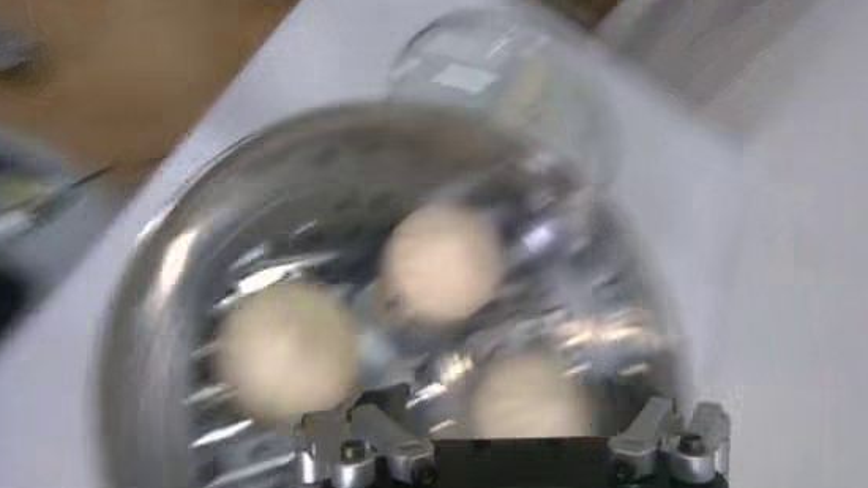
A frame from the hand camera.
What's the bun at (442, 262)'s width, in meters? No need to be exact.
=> 0.08 m or so.
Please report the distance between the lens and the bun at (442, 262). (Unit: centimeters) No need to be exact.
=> 34 cm.
